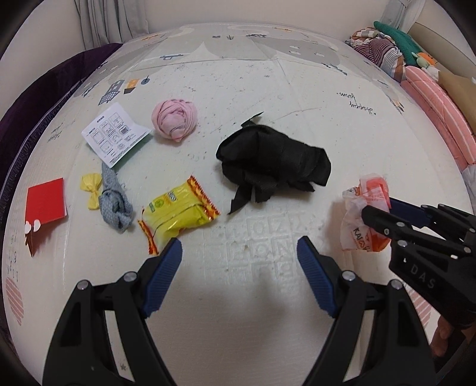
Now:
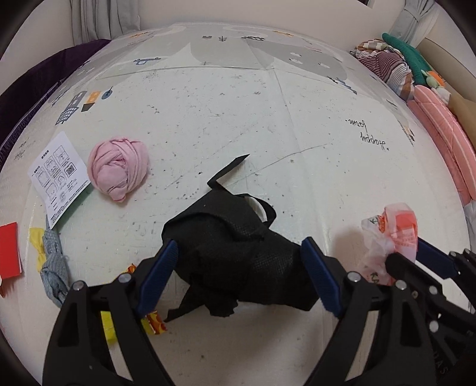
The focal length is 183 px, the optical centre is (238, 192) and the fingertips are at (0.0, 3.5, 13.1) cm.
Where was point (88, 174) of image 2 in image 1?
[150, 125]
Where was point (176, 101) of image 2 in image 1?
[207, 83]
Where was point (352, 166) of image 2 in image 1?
[342, 122]
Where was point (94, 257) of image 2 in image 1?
[153, 182]
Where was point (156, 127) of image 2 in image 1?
[195, 100]
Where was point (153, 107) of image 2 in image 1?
[189, 88]
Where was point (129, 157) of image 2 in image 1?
[187, 110]
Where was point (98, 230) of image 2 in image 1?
[157, 163]
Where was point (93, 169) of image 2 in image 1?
[159, 117]
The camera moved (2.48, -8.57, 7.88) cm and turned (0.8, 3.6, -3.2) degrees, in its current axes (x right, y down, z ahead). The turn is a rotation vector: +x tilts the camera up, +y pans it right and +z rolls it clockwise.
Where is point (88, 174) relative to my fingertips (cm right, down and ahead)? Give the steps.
Same point in image 1: (150, 125)
Lens distortion: too large to triangulate
Estimated depth ≈ 14.0 cm
Right of the camera ≈ -15.5 cm
Down from the camera ≈ -1.9 cm
From the fingertips = (right, down, depth) - fingertips = (-15.5, -1.9, 14.0) - (0.0, 3.5, 13.1) = (-15.5, -5.4, 0.9) cm
Between the fingers? no
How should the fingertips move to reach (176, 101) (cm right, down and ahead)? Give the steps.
Same point in image 1: (207, 83)
Lens distortion: too large to triangulate
Estimated depth ≈ 24.9 cm
Right of the camera ≈ -9.8 cm
Down from the camera ≈ -14.3 cm
From the fingertips = (right, down, depth) - fingertips = (-9.8, -14.3, 24.9) - (0.0, 3.5, 13.1) = (-9.8, -17.8, 11.8) cm
Between the fingers? no
